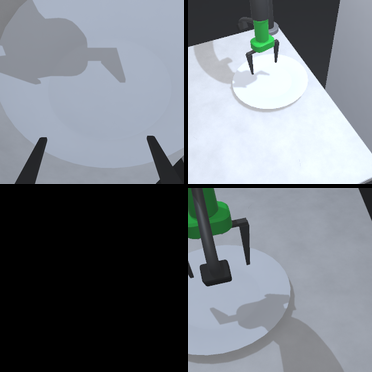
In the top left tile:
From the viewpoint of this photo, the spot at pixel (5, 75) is 6.7 in away.
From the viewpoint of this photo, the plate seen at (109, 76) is 7.0 in away.
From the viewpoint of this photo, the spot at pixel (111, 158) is 9.9 in away.
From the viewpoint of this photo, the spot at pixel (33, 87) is 7.3 in away.
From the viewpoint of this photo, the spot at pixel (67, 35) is 5.9 in away.
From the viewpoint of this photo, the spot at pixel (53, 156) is 11.0 in away.
